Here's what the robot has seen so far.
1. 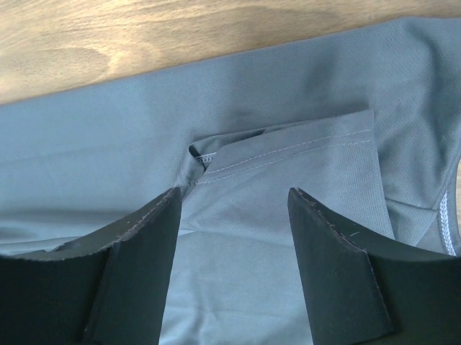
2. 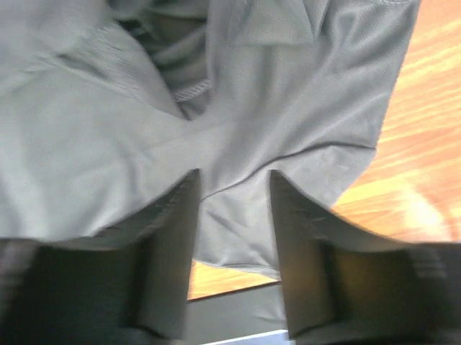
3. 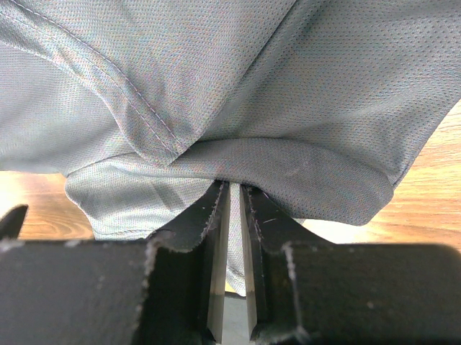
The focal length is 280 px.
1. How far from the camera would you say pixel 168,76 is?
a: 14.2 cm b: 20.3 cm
a: 14.2 cm
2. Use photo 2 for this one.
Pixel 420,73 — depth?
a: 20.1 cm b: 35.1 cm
a: 20.1 cm
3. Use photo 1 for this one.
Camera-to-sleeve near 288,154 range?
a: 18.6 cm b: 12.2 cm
a: 18.6 cm
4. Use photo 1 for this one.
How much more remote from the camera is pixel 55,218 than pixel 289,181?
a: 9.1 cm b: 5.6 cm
a: 9.1 cm
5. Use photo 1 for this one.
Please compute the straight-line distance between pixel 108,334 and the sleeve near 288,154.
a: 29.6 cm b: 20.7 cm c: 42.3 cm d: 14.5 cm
d: 14.5 cm
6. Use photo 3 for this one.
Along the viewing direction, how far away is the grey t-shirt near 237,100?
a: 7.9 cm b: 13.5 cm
b: 13.5 cm
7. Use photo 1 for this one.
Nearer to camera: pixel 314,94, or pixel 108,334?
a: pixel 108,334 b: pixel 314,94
a: pixel 108,334
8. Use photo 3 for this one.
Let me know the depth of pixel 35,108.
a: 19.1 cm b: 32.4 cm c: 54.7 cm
a: 19.1 cm
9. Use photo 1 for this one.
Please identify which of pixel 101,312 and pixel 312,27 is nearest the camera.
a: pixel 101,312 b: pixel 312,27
a: pixel 101,312
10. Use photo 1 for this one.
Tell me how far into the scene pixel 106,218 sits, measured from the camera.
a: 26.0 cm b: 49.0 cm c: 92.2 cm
a: 26.0 cm
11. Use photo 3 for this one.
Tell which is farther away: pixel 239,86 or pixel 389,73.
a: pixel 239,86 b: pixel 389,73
a: pixel 239,86
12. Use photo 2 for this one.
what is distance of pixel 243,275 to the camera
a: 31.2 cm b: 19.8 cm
a: 31.2 cm
